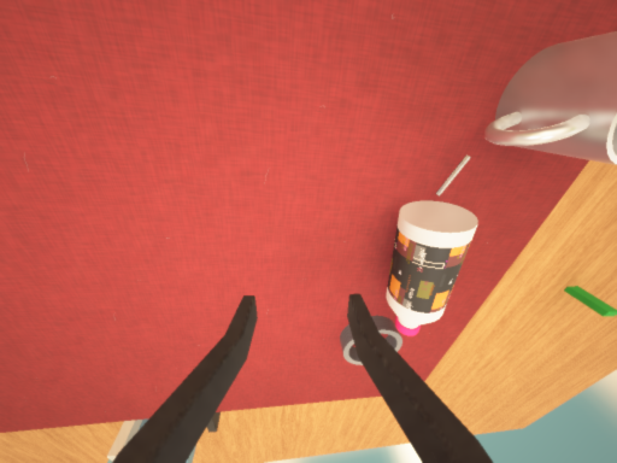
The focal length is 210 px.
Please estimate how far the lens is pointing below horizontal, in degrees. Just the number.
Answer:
58
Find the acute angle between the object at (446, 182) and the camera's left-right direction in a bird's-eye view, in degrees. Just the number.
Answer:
64
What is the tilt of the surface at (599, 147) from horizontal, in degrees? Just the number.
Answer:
89
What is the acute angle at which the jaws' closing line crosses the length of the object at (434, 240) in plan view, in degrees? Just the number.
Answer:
85
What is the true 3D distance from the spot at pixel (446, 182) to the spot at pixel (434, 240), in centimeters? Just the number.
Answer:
7.5
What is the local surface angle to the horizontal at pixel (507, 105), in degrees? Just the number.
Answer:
89
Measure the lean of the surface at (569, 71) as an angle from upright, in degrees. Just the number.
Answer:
0
